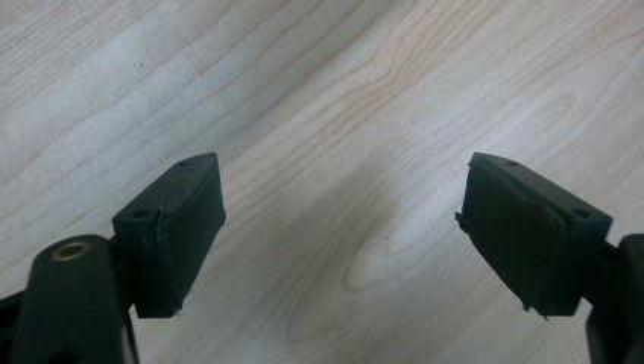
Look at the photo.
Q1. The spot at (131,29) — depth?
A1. 12.2 cm.

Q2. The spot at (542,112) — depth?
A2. 13.9 cm.

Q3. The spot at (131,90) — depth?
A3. 12.1 cm.

